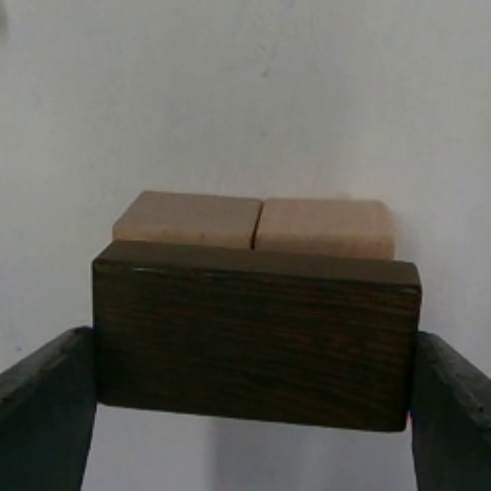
Can you tell how far the dark brown wood block near x=206, y=330 is from the camera? Use a full sentence.
Answer: The dark brown wood block near x=206, y=330 is at a depth of 5.5 inches.
Estimate the dark brown wood block near x=206, y=330's real width, not how big it looks in the image. Use a full sentence.
Answer: The span of the dark brown wood block near x=206, y=330 from edge to edge is 1.2 inches.
Tell me the actual length of the dark brown wood block near x=206, y=330. Use a full sentence.
Answer: The maximum extent of the dark brown wood block near x=206, y=330 is roughly 2.3 inches.
